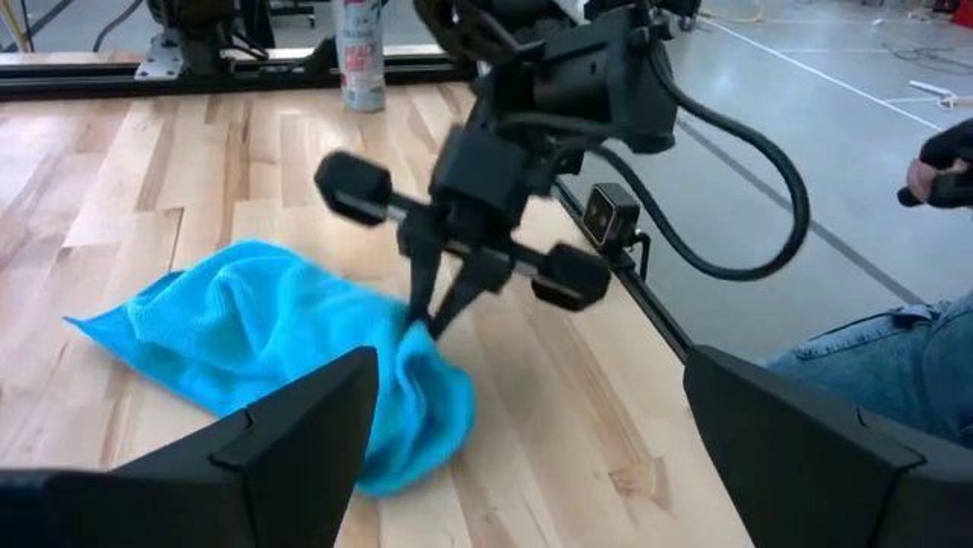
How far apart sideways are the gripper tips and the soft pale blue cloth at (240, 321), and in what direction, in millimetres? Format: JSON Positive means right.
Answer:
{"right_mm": -177}
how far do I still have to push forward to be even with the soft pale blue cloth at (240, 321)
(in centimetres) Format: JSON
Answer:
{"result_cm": 20.0}
